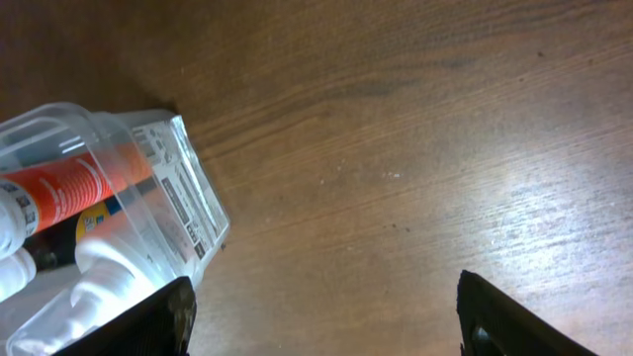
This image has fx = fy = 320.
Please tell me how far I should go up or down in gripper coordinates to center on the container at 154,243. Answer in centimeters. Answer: down 3.2
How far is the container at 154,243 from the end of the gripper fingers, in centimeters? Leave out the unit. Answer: 11.3
